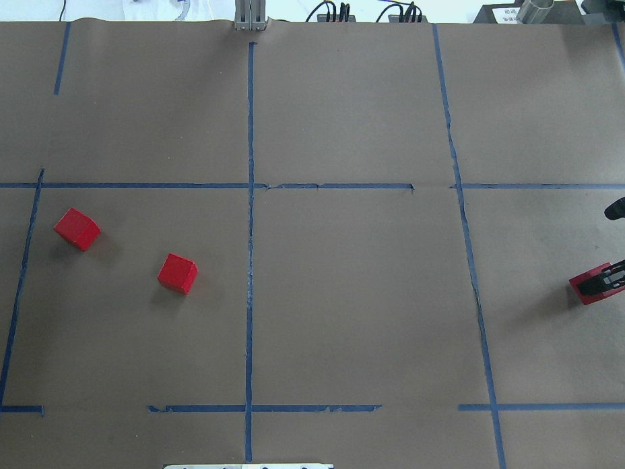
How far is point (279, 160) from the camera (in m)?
0.919
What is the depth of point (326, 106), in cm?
96.5
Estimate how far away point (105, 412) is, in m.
0.755
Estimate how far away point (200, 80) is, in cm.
98.6
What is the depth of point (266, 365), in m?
0.785
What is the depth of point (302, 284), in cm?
83.1
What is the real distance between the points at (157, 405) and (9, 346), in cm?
27.2
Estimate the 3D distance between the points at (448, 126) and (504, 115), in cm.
12.6
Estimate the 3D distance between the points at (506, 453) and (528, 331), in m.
0.204
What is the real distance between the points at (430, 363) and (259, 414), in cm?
29.7
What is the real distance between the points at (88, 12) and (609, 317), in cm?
131.9
